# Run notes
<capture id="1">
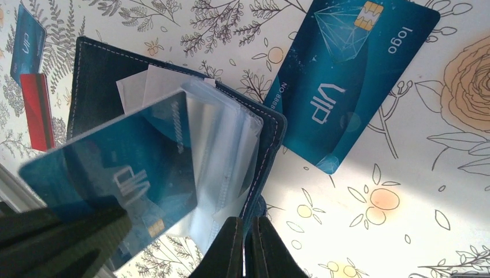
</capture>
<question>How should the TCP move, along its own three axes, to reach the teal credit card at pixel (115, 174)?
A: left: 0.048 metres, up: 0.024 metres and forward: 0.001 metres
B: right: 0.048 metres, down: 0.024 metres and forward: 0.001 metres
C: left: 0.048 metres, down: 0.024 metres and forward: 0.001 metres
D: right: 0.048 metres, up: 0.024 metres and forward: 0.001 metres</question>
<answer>A</answer>
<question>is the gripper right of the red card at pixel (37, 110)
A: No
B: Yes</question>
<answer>B</answer>
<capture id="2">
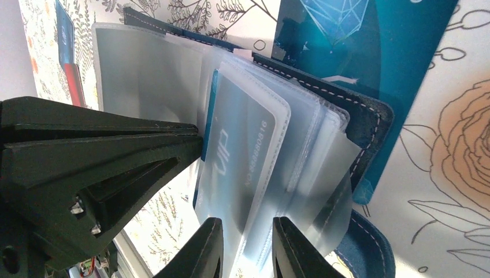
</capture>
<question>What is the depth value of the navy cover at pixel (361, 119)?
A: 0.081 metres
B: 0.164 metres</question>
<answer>A</answer>
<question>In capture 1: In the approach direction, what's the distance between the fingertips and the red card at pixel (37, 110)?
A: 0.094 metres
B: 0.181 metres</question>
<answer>B</answer>
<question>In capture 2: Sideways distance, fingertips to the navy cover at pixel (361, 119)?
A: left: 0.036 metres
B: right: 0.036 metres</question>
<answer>B</answer>
